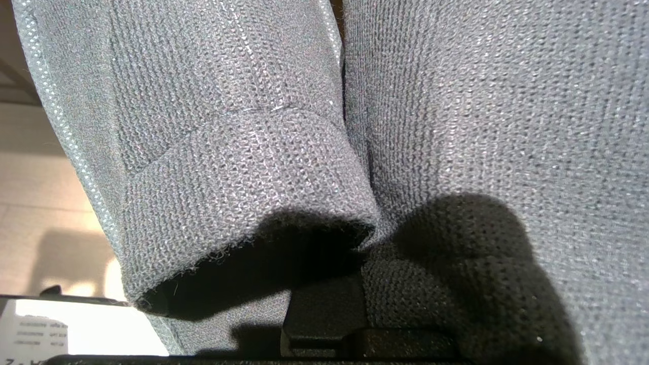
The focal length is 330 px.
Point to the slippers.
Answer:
(405, 126)

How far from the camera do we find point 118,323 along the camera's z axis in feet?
1.258
